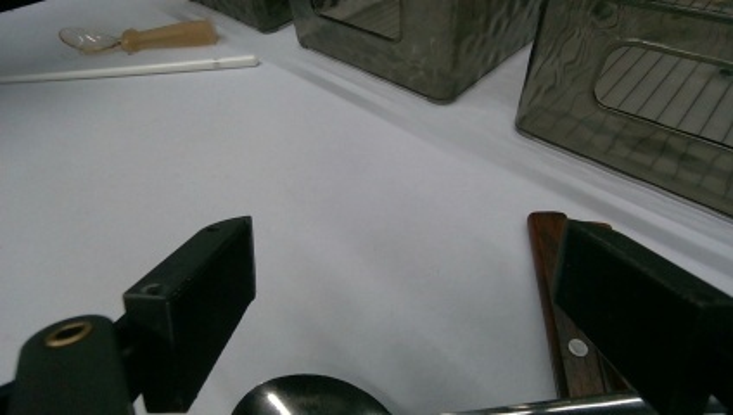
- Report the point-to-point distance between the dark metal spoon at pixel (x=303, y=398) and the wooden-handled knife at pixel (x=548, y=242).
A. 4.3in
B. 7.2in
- A
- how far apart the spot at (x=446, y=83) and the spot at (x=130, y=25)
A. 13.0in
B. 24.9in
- A
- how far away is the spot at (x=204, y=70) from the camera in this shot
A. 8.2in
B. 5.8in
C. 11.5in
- C
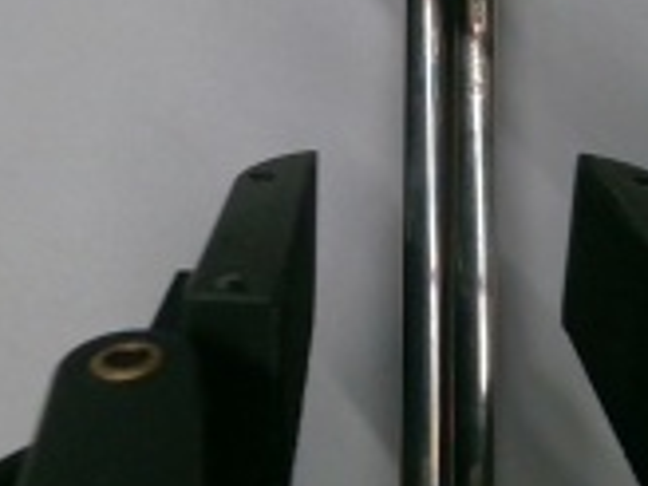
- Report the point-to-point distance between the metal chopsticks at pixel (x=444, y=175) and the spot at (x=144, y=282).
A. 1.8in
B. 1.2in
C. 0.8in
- A
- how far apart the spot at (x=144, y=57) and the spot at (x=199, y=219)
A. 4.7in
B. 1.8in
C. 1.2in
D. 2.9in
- C
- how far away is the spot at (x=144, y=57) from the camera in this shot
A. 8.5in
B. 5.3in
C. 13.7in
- B
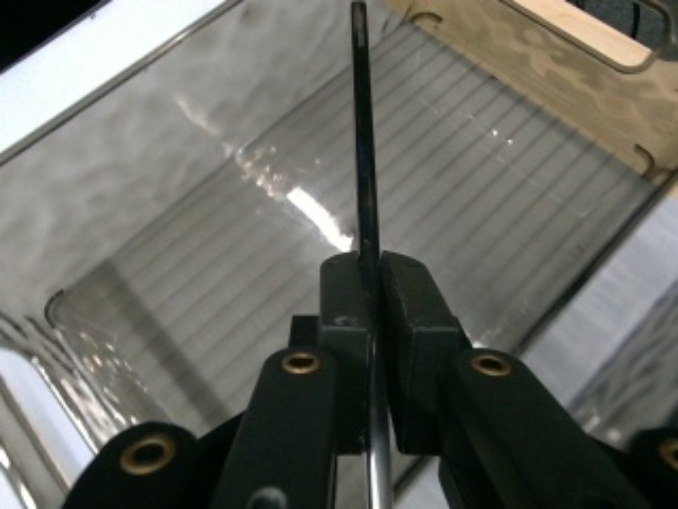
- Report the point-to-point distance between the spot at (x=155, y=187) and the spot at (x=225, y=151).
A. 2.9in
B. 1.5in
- B
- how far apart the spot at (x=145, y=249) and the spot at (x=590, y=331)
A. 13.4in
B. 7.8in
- B
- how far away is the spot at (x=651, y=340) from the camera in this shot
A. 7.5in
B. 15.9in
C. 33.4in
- A
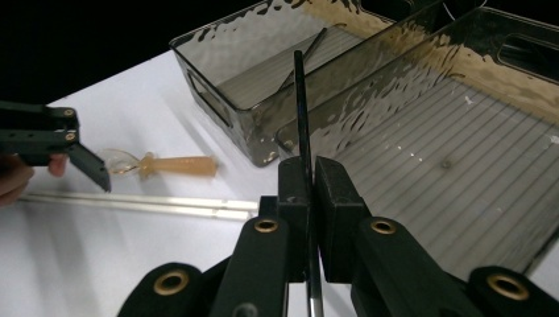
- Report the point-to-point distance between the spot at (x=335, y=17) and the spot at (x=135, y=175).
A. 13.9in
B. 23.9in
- A
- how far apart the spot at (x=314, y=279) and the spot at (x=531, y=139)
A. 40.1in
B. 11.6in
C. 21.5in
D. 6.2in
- B
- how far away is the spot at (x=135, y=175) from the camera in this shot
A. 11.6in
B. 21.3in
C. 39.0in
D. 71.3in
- A
